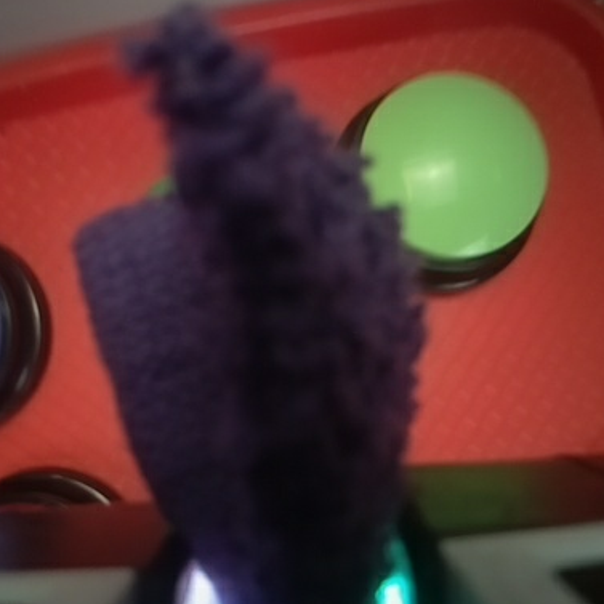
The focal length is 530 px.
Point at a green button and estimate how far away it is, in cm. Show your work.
Location: (454, 144)
Endpoints: (400, 87), (513, 238)
Size in the image = √((513 - 400)² + (238 - 87)²) = 189 px
Physical size ≈ 6.9 cm
Depth = focal length · physical size / size in the image = 530 · 6.9 / 189 = 19.3 cm
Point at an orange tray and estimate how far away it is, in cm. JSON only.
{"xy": [579, 353], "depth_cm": 22.3}
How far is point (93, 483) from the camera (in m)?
0.217
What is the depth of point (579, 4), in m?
0.215
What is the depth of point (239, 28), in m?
0.213
